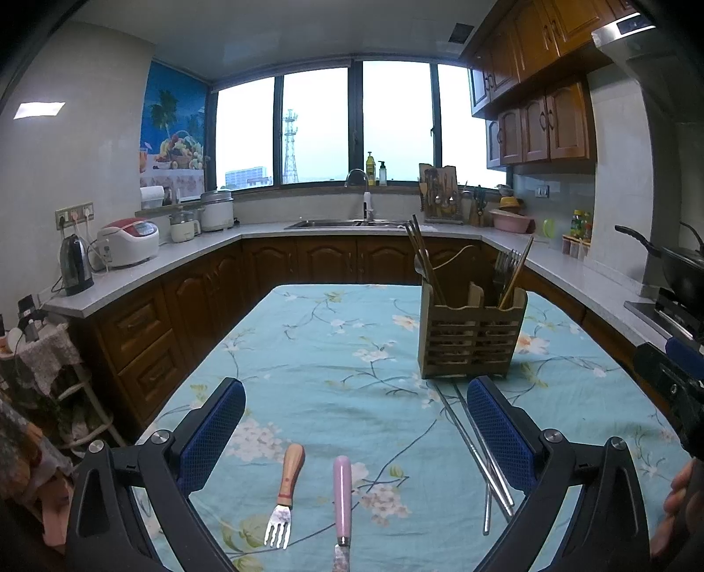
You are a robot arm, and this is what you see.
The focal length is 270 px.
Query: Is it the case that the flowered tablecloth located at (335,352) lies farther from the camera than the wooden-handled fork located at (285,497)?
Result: yes
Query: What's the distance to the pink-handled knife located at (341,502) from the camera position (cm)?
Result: 20.3 centimetres
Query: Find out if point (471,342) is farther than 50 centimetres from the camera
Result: no
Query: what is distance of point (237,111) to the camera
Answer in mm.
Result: 1832 millimetres
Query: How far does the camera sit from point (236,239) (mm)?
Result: 1455 millimetres
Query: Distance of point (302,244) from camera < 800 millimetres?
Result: no
